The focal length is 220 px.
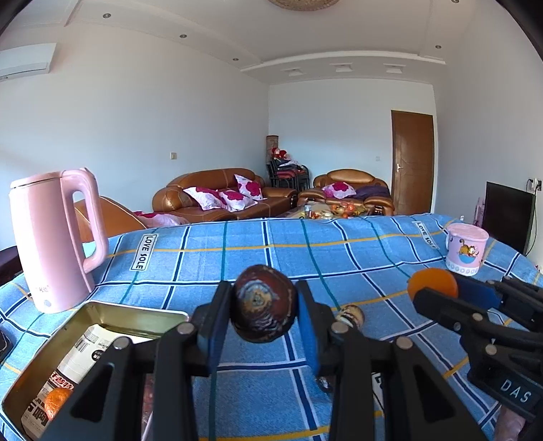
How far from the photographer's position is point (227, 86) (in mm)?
3247

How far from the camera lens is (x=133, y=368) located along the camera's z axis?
0.053 meters

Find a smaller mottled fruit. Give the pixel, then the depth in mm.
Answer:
[352, 315], 208 mm

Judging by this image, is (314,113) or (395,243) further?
(314,113)

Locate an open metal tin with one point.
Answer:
(100, 312)

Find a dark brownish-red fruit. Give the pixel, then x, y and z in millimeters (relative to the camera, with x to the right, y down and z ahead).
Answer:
(263, 303), at (-4, 41, 103)

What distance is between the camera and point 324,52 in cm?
282.0

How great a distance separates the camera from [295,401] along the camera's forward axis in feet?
0.444

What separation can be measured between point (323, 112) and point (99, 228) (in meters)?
4.532

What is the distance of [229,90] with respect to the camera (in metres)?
3.305

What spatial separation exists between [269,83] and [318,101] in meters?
1.184

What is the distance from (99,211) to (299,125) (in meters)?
4.535

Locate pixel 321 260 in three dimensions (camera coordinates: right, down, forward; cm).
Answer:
(8.8, 7.0, 37.5)

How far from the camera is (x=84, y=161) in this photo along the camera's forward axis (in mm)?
1507

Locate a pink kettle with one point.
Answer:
(54,237)

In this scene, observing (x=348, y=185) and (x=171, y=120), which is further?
(x=348, y=185)

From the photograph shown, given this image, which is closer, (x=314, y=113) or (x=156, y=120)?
(x=156, y=120)

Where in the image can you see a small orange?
(56, 400)

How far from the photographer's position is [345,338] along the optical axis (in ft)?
0.227

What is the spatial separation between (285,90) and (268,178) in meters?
2.042

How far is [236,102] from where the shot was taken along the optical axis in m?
3.496

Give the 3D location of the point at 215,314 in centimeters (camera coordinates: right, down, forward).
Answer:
(-2.4, 4.0, 8.5)
